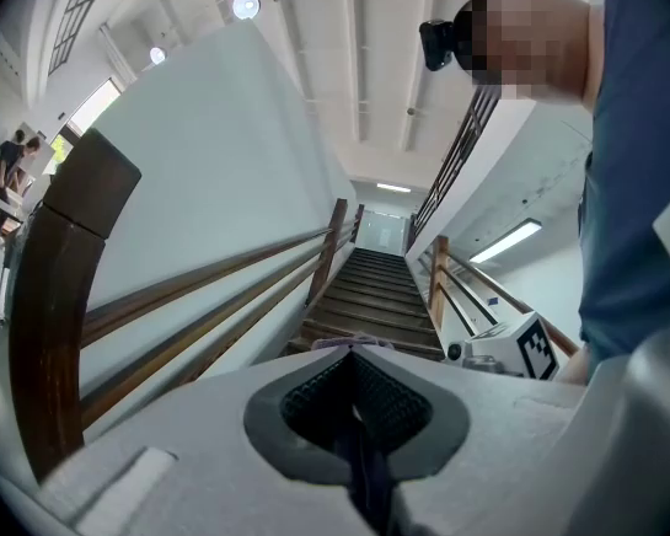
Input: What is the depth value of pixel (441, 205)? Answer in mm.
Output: 2039 millimetres.
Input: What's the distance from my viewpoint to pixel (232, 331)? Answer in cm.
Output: 83.0 centimetres.
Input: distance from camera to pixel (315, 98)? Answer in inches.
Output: 159.9 inches.
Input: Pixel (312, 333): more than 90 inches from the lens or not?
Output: No.
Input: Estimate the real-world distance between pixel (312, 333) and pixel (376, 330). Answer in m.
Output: 0.592 metres.
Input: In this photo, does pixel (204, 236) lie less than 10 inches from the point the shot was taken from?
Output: No.
